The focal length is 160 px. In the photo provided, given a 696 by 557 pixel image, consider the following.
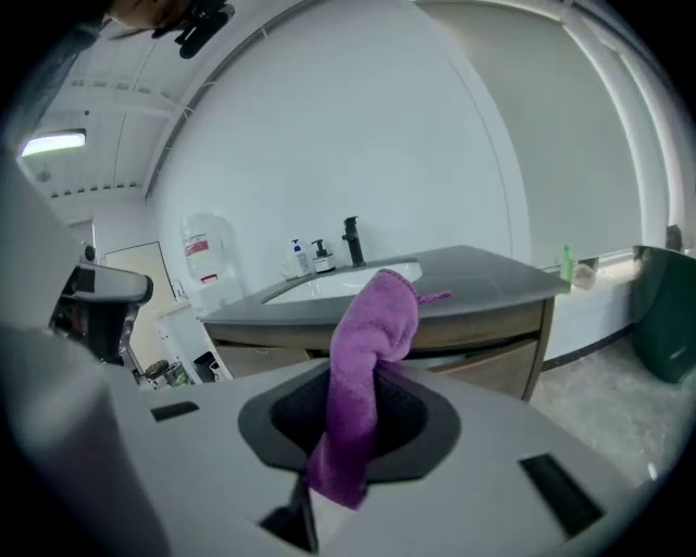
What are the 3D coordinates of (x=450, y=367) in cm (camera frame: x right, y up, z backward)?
(14.5, -12.8, -19.9)

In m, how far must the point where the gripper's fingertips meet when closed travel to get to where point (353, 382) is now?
0.03

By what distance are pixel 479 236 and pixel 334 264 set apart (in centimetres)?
60.3

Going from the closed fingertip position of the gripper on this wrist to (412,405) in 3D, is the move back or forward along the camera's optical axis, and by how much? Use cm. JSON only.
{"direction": "back", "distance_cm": 5.0}

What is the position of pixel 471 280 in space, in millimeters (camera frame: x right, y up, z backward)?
(191, -2, -226)

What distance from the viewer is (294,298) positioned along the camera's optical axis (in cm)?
56.2

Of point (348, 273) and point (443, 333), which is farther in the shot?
point (348, 273)

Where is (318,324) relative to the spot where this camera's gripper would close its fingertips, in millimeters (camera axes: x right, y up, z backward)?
(-45, -21, -150)

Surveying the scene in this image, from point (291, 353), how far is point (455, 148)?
0.82 m

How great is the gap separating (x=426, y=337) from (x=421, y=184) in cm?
56.9

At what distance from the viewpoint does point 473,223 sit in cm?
51.1

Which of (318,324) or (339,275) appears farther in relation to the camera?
(339,275)

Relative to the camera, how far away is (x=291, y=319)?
258 mm

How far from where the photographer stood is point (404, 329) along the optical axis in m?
0.10

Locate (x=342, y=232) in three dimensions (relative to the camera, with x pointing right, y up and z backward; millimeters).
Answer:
(-36, 201, -695)

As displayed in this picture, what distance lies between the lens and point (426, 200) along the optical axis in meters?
0.55

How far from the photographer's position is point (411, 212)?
1.903ft

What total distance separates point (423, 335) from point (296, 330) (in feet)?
0.68

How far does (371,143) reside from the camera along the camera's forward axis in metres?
0.55

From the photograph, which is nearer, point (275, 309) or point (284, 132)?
point (275, 309)

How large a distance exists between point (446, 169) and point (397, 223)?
11.08 inches

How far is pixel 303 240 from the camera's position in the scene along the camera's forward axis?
768 millimetres

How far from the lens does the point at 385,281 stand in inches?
3.91

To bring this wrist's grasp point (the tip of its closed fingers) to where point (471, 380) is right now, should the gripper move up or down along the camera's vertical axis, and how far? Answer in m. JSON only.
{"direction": "down", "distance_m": 0.097}

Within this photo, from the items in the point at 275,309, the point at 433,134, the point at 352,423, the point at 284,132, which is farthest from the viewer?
the point at 284,132

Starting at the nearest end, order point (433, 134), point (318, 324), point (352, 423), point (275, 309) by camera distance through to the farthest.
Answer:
point (352, 423) < point (318, 324) < point (275, 309) < point (433, 134)

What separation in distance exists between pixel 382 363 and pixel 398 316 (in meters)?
0.03
